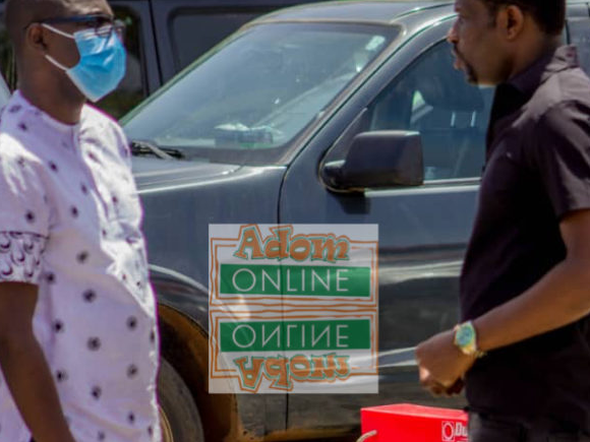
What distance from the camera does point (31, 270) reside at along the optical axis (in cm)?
490

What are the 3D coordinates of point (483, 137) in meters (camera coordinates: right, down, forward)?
(0.67, -0.30, 10.42)

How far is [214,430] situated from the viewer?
32.8 feet

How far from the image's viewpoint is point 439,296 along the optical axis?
10.00 m

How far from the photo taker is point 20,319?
4891mm

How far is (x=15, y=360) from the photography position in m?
4.87

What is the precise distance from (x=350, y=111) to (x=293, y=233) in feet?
1.73

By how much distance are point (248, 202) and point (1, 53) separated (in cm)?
612

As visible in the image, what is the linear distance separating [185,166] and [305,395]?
921 millimetres

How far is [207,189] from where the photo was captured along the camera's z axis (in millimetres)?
9768

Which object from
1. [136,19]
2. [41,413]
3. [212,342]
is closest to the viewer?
[41,413]

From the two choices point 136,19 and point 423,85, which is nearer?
point 423,85

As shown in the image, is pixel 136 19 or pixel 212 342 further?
pixel 136 19

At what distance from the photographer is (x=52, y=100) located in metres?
5.21

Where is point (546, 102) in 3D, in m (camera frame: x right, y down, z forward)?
(0.47, -0.22, 5.42)

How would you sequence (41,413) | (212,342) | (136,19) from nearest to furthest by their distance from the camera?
(41,413) → (212,342) → (136,19)

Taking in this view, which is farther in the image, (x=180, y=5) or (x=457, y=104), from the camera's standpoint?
(x=180, y=5)

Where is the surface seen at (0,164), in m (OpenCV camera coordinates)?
(-0.49, -0.10, 4.94)

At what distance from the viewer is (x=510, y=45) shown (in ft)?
18.6

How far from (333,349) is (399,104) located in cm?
96

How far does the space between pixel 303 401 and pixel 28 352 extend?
5.04 metres

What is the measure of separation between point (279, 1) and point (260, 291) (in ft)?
24.4

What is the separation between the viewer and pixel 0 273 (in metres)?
4.86
